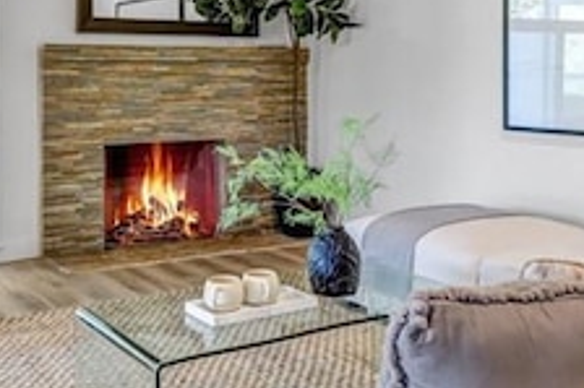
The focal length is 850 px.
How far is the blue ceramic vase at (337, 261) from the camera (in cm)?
313.1
